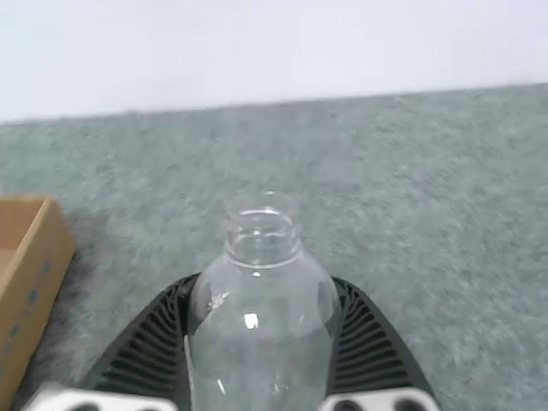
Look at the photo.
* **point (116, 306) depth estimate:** 25.9 cm
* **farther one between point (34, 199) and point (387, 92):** Point (387, 92)
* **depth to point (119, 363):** 8.5 cm
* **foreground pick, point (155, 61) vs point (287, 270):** Point (287, 270)
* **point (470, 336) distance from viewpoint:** 25.5 cm
